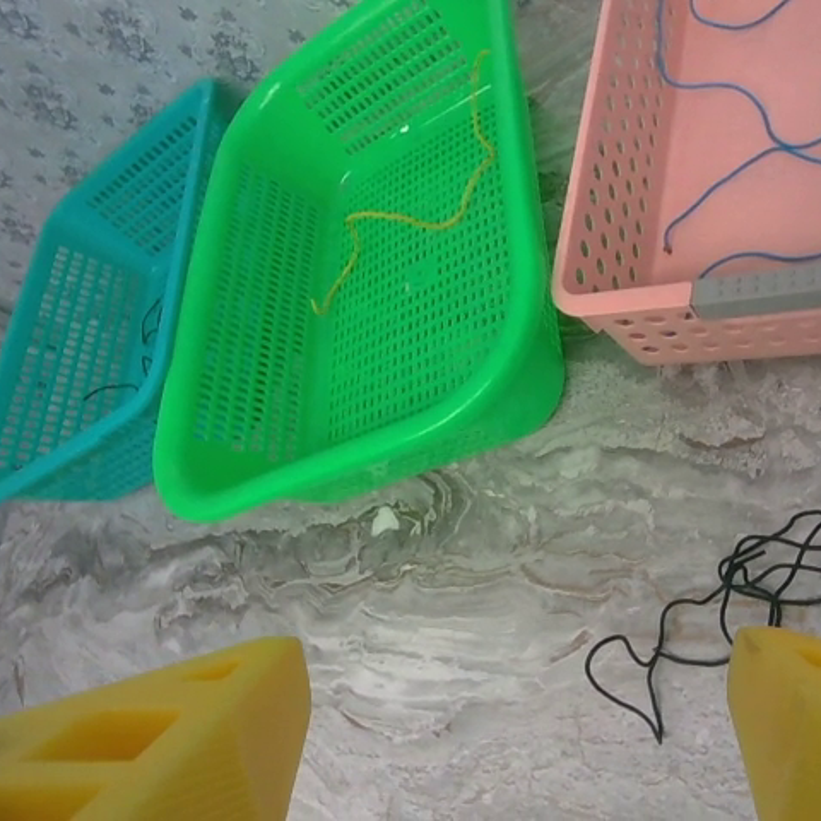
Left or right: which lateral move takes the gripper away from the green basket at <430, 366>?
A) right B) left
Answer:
A
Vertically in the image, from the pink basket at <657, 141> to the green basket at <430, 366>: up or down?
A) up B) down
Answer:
B
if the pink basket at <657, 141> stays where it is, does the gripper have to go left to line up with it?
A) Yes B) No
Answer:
B
